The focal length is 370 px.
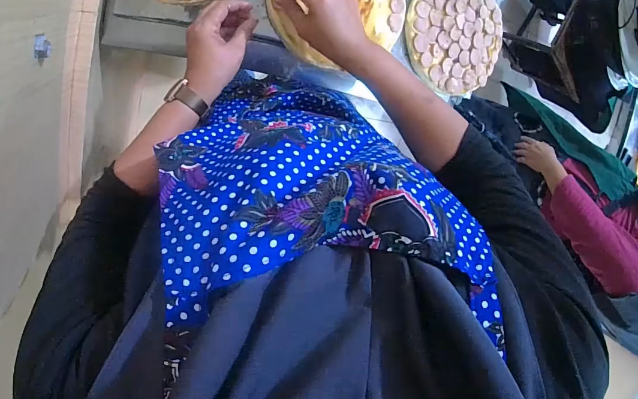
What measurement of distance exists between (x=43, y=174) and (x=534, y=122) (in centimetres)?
125.6

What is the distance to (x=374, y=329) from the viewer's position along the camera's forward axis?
0.657 ft

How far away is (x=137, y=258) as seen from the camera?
223 millimetres

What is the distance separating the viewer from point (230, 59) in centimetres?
39.8

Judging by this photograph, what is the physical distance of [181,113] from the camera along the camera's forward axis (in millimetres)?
391

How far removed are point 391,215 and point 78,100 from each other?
454mm

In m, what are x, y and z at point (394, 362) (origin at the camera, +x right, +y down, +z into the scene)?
(0.044, 0.086, 0.181)

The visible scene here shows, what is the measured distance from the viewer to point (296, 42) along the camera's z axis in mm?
462

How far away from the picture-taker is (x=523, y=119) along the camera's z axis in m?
1.050

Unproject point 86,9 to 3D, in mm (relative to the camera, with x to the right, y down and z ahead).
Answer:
(-294, -252, 365)

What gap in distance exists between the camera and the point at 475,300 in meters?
0.207

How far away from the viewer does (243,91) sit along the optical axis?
0.495 meters

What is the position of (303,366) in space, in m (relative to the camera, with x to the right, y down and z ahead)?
(-0.004, 0.086, 0.178)

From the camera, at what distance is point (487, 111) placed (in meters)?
1.129

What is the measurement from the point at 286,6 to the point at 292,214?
312mm
